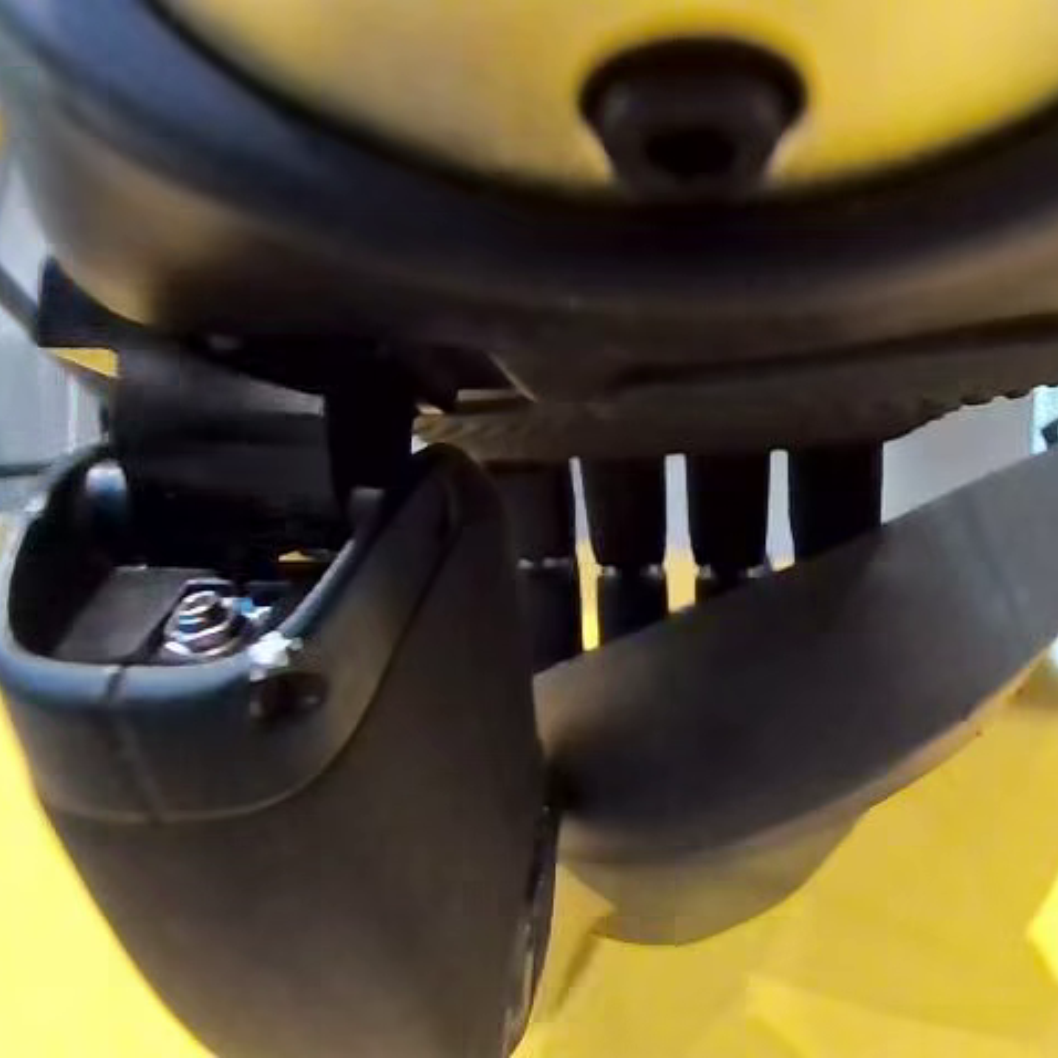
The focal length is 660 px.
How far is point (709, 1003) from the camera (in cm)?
10.6
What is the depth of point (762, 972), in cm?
11.1
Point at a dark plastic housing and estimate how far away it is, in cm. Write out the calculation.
Pixel: (870, 640)
Edge pixels: (799, 560), (904, 784)
Apparent span = √((904 − 799)² + (784 − 560)²) = 247 px
True span ≈ 3.4 cm
Depth = focal length × true span ÷ apparent span = 660 × 3.4 ÷ 247 = 9.1 cm
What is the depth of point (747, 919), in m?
0.118
